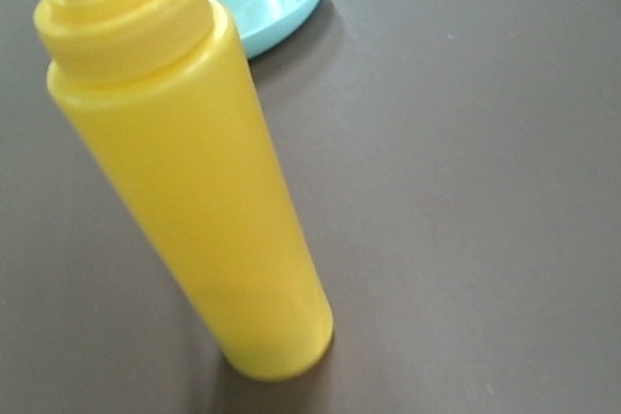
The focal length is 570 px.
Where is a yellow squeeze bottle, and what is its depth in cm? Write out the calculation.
Pixel: (192, 190)
Endpoints: (102, 169), (263, 115)
Apparent span = √((263 - 102)² + (169 - 115)²) = 170 px
Actual span ≈ 4.3 cm
Depth = focal length · actual span / apparent span = 570 · 4.3 / 170 = 14.4 cm
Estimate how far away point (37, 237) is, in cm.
31.2
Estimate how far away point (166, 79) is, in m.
0.12
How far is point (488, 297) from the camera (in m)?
0.23
